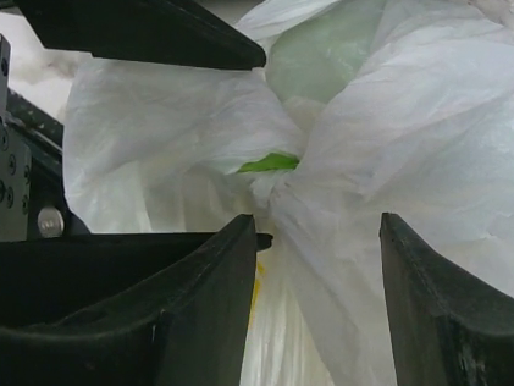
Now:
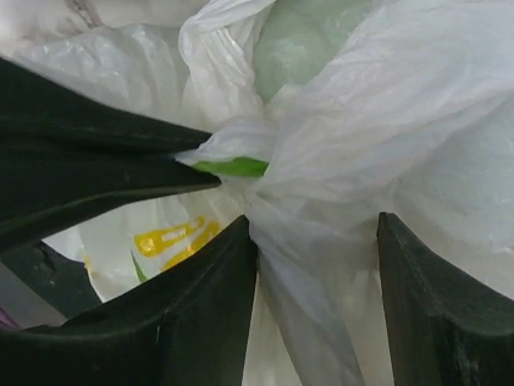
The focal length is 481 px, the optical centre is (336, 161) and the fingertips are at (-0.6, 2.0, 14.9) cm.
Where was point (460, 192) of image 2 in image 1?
[448, 188]
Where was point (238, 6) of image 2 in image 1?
[267, 26]
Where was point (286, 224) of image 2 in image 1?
[309, 210]
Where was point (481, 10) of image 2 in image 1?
[462, 45]
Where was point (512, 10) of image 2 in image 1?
[484, 44]
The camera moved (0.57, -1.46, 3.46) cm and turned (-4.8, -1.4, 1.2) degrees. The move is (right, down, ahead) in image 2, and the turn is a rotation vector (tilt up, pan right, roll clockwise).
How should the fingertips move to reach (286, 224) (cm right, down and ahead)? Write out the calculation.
Same point in image 1: (309, 210)
Lens distortion: small
Without the rotation = (309, 210) rotated by (4.8, 1.4, -1.2) degrees = (321, 170)
Parallax in y = 170 - 224 = -54 px
Pixels from centre = 170 - 161 = 9 px
Depth = (focal length * move down - pixels from centre * move ahead) / parallax = (481 * (-1.46) - 9 * 3.46) / (-54) = (-702.26 - 31.14) / (-54) = -733.4 / (-54) = 13.6 cm
Right of the camera = (x - centre x) * depth / focal length = (286 - 336) * 13.6 / 481 = -1.4 cm
Down from the camera = (y - centre y) * depth / focal length = (224 - 161) * 13.6 / 481 = 1.8 cm
Offset = (right, down, depth) - fingertips = (-1.4, 1.8, 13.6) - (-0.6, 2.0, 14.9) = (-0.8, -0.2, -1.3) cm
Would closing now pinch that exact spot? maybe
